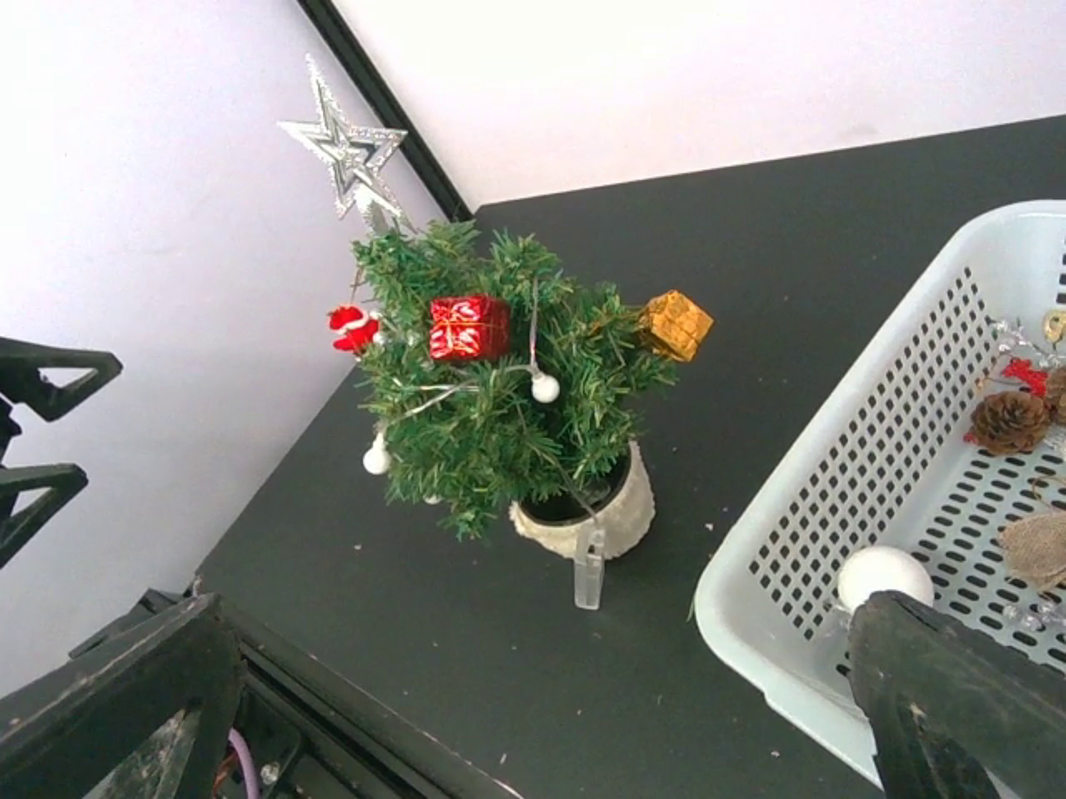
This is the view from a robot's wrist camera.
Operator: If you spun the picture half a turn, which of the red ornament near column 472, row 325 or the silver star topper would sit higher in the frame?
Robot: The red ornament.
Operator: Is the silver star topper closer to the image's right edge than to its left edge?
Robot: No.
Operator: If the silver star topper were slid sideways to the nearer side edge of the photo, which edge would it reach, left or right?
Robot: Left.
